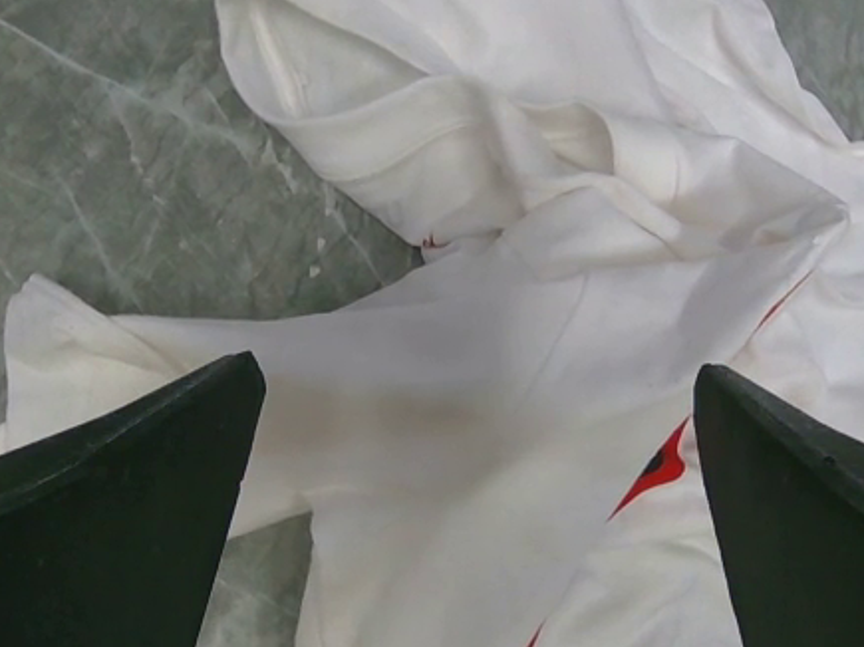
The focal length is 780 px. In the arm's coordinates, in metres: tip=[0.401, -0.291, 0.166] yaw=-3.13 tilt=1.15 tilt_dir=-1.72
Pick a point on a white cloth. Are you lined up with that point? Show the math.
White cloth: at (491, 8)
Spot straight below the gripper: (393, 411)
Error right in the image ≈ 0.040 m
Error up in the image ≈ 0.166 m
Image right, in the arm's axes = (cos(yaw), sin(yaw)) = (cos(-3.13), sin(-3.13)) = (-1.000, -0.012)
Image up, in the arm's axes = (-sin(yaw), cos(yaw)) = (0.012, -1.000)
Move = error right * image right + error up * image up = 0.040 * (-1.000, -0.012) + 0.166 * (0.012, -1.000) = (-0.038, -0.166) m
New position = tip + move = (0.401, -0.291) + (-0.038, -0.166) = (0.363, -0.457) m
Distance to move = sqrt((-0.038)^2 + (-0.166)^2) = 0.170 m
Lined up (within 0.02 m)? 0.170 >= 0.02, so no
